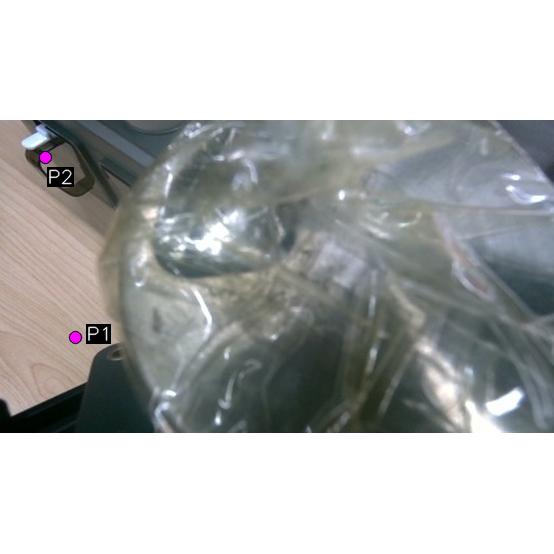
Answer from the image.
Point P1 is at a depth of 10.7 inches.
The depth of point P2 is 10.1 inches.
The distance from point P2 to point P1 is 6.7 inches.
